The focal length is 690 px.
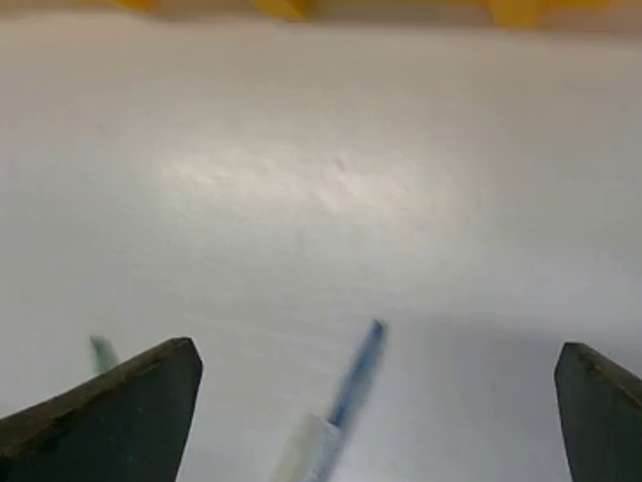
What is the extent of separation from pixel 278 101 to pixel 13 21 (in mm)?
138

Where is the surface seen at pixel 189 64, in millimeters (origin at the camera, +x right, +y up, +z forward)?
(-56, 76, 311)

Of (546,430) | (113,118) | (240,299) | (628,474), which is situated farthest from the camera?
(113,118)

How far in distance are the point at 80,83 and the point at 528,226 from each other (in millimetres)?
210

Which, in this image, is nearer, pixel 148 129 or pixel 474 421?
pixel 474 421

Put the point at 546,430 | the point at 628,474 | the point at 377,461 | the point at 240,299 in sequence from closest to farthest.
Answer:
1. the point at 628,474
2. the point at 546,430
3. the point at 377,461
4. the point at 240,299

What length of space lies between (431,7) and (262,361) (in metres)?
0.162

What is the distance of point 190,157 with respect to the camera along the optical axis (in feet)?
1.016

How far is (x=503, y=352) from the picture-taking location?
26.5cm

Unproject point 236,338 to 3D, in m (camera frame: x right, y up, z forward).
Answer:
(-0.036, -0.042, 0.302)

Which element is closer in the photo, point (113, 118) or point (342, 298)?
point (342, 298)

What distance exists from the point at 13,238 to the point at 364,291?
0.561 ft

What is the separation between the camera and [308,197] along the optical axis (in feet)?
0.959

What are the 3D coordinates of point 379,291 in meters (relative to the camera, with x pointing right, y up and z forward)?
(0.024, -0.021, 0.282)

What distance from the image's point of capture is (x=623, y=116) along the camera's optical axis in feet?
0.829

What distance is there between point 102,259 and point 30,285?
0.132 ft

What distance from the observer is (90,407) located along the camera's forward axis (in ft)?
0.351

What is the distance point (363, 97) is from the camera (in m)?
0.285

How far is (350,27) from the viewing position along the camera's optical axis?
0.288 metres

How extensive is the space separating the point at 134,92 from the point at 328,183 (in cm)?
9.9

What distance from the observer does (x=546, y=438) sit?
259 mm

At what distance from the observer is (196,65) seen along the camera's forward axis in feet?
1.016

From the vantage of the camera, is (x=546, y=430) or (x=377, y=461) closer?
(x=546, y=430)
